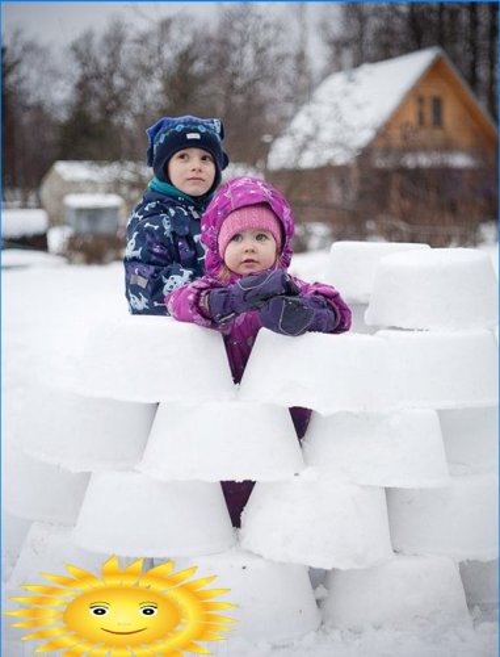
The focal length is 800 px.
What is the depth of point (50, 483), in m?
2.312
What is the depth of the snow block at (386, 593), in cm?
198.9
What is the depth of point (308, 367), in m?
1.936
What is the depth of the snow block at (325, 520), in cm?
191.8
